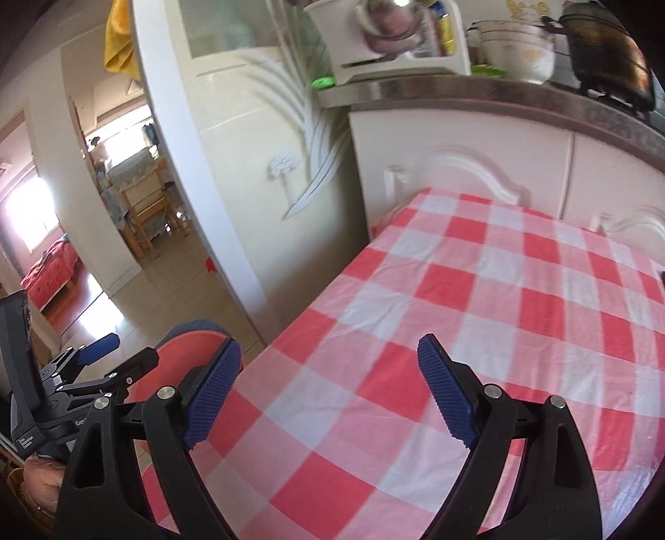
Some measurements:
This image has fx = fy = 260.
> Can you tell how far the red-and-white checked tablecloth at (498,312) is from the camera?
~20.2 centimeters
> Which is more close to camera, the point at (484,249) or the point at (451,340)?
the point at (451,340)
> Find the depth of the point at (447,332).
~20.4 centimeters
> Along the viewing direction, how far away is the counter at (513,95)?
~21.0 centimeters
